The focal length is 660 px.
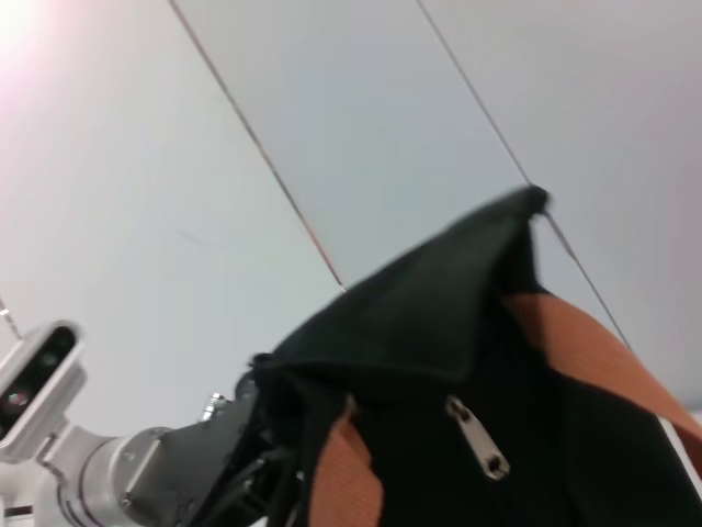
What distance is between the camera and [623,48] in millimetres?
505

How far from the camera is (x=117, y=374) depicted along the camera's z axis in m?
0.788

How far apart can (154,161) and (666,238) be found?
622 mm

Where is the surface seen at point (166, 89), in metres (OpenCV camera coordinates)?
(-0.261, -0.238, 0.907)

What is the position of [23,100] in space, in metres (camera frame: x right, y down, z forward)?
(-0.412, -0.203, 0.826)

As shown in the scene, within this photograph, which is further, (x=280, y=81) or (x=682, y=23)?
(x=280, y=81)

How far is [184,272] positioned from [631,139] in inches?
21.78

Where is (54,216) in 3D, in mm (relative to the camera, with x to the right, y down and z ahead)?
(-365, -58, 804)

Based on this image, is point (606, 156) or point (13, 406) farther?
point (606, 156)

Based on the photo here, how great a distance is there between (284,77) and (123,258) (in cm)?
30.0

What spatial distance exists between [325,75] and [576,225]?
33.9 centimetres

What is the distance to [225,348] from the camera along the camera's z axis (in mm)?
850

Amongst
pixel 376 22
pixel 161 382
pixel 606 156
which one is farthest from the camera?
pixel 161 382

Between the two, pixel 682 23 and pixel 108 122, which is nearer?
pixel 682 23

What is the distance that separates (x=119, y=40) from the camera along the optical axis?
89.9 cm

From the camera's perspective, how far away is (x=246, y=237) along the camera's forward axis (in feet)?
2.953

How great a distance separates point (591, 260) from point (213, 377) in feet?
1.559

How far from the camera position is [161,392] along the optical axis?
80.4cm

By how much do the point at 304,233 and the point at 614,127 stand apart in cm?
48.9

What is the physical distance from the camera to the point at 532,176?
62.3cm

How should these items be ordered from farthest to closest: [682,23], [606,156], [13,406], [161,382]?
[161,382], [606,156], [682,23], [13,406]

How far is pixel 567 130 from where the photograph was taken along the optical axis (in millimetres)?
573

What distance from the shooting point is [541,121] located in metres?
0.589
